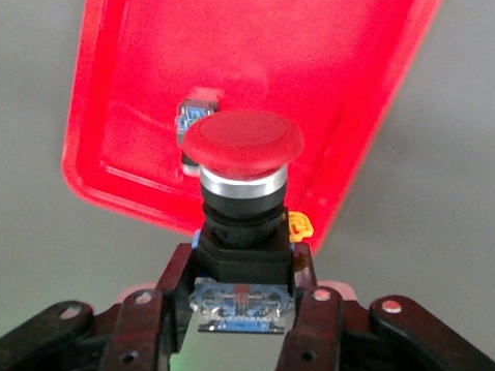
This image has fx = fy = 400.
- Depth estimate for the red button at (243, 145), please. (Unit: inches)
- 5.1 in
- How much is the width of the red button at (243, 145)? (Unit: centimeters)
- 4.0 cm
